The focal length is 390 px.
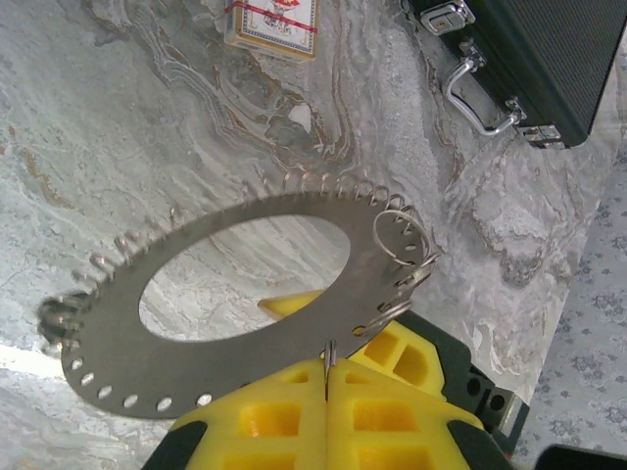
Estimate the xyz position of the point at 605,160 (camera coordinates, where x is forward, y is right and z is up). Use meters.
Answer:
(0.640, 0.485, 0.127)

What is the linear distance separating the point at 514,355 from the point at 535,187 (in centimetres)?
24.3

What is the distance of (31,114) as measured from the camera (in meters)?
0.193

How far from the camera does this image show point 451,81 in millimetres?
353

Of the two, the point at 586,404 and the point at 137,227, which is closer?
the point at 137,227

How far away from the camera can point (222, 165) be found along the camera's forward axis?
25.6cm

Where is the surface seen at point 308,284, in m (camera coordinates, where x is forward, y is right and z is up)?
(0.313, -0.008, -0.040)

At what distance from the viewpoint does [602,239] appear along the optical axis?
27.24 inches

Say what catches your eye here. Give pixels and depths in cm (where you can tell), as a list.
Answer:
- keyring (108, 338)
- red-and-white tag (272, 22): 24.1 cm

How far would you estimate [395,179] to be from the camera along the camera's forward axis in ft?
1.157

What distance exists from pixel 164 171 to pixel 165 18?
89 millimetres

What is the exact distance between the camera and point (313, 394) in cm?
7.2

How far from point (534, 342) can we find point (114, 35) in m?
0.641

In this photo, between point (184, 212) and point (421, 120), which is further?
point (421, 120)

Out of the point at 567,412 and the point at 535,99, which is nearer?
the point at 535,99

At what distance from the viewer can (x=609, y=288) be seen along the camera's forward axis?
25.87 inches

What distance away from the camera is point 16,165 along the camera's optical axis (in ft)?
0.632
